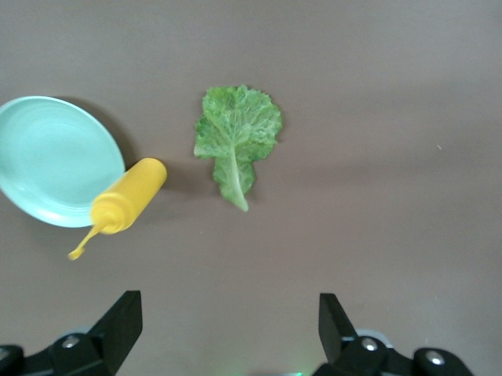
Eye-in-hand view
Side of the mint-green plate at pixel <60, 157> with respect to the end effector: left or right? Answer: left
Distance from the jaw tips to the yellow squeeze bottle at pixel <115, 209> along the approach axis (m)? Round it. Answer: 0.16
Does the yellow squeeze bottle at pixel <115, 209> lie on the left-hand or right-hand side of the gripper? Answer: left
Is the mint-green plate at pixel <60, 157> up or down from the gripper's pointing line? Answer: up
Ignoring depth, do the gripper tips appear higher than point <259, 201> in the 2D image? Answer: no
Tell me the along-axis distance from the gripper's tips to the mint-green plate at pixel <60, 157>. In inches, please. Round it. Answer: 12
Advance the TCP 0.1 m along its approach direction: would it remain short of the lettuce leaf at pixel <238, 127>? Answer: yes
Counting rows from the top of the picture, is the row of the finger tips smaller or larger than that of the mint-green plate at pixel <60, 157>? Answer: larger
